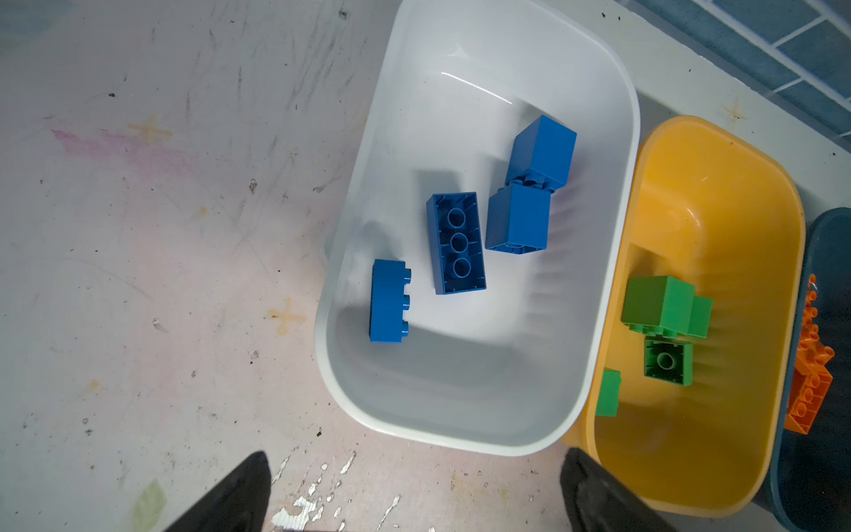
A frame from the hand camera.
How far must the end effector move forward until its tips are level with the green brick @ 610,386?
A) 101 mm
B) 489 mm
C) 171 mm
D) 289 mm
A)
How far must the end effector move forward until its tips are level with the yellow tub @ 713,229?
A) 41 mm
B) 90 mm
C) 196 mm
C)
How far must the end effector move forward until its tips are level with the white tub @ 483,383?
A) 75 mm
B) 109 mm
B)
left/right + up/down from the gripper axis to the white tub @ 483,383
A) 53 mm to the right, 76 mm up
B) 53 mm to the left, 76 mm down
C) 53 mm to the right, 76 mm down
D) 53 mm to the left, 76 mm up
C)
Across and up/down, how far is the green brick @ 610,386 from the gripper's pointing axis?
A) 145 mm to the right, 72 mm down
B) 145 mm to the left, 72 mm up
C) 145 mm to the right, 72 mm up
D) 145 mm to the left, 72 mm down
A)
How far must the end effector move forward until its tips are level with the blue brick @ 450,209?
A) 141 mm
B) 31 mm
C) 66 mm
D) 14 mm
A)
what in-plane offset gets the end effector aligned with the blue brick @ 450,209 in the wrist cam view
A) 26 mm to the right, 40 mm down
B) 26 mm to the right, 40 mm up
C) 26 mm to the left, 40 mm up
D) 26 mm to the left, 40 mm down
B)
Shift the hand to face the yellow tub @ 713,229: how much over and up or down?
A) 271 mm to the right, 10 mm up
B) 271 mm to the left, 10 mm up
A)
